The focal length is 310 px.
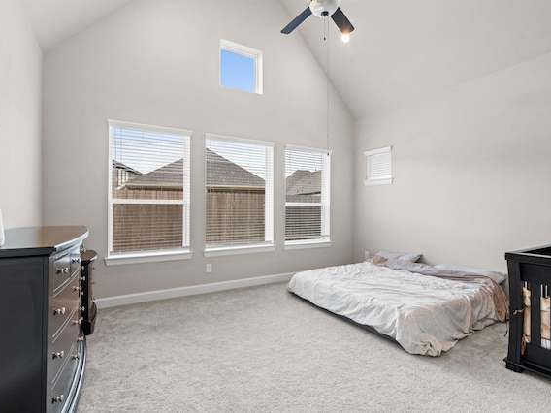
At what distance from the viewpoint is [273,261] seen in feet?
16.4

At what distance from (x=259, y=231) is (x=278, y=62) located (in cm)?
275

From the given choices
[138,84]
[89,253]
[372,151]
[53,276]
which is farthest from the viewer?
[372,151]

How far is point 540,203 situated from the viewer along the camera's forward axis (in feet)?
11.5

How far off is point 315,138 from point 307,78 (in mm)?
1033

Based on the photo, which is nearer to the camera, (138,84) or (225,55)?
(138,84)

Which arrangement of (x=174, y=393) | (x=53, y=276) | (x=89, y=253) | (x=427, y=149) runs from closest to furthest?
(x=53, y=276) → (x=174, y=393) → (x=89, y=253) → (x=427, y=149)

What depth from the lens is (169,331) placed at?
307 centimetres

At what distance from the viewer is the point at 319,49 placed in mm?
5293

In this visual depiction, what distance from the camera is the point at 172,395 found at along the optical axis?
2.04 meters

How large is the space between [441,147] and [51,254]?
4.74 metres

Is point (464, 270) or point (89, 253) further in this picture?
point (464, 270)

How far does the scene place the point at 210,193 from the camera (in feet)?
14.7

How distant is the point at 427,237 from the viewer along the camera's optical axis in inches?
185

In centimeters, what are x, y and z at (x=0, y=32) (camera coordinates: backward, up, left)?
(-215, 118, 186)

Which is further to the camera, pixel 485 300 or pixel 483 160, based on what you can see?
pixel 483 160

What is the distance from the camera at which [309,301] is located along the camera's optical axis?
3.92 m

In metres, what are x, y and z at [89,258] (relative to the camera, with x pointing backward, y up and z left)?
(-2.78, -0.46, 1.64)

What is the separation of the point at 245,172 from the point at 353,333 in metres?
2.77

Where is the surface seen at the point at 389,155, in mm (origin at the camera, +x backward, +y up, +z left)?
(-5302, 870, -1949)

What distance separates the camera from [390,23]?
4.21 m

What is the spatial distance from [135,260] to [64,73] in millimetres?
2286

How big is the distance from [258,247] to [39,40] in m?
3.55
